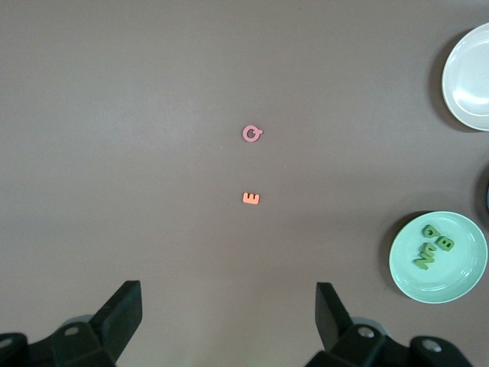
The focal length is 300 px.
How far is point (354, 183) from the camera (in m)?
0.61
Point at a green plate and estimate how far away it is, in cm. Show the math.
Location: (455, 269)
Edge pixels: (438, 212), (438, 303)
Apparent span = 303 − 212 = 91 px
Real span ≈ 19.7 cm
Depth = focal length × real span / apparent span = 300 × 19.7 / 91 = 64.9 cm
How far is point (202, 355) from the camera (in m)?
0.68
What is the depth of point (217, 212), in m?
0.63
